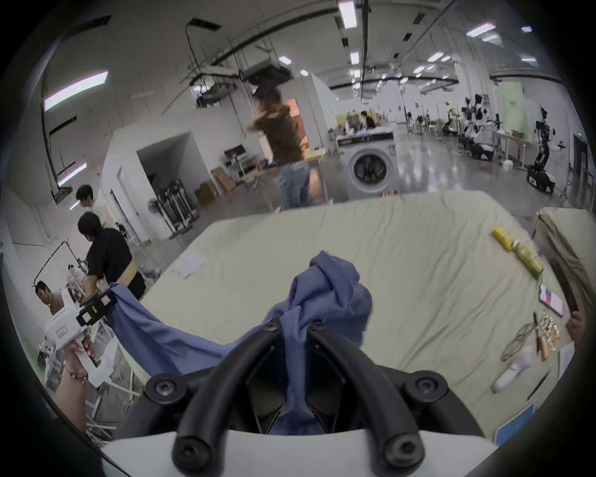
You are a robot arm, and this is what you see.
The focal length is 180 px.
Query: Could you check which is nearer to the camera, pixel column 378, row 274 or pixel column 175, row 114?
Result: pixel column 378, row 274
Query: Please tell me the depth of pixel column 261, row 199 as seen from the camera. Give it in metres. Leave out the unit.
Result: 3.50
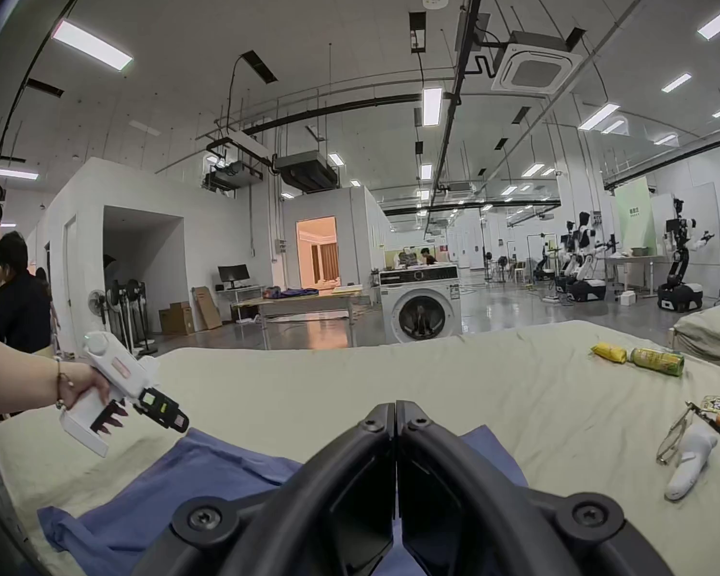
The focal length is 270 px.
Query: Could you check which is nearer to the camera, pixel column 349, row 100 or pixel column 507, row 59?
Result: pixel column 507, row 59
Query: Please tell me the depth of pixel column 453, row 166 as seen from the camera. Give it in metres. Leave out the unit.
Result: 8.48
